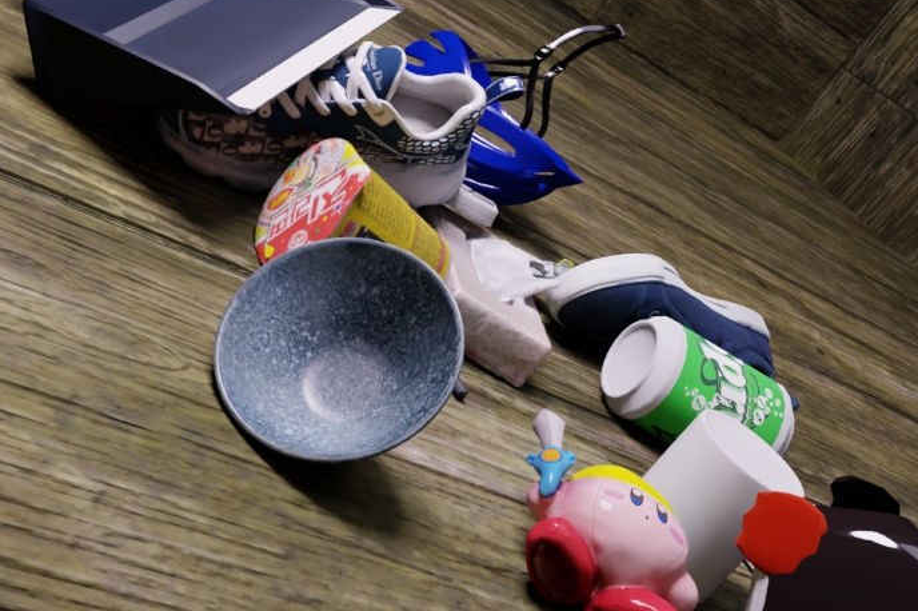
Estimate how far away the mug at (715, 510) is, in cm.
79.8
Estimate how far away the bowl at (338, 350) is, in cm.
68.0
